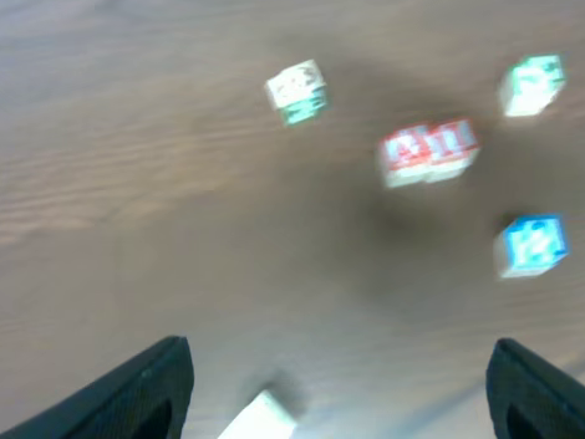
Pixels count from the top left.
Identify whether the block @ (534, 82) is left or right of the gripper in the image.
right
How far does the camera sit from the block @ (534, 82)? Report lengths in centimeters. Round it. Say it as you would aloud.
thirty-one centimetres
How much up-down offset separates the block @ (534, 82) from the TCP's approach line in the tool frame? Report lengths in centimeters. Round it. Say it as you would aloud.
up by three centimetres
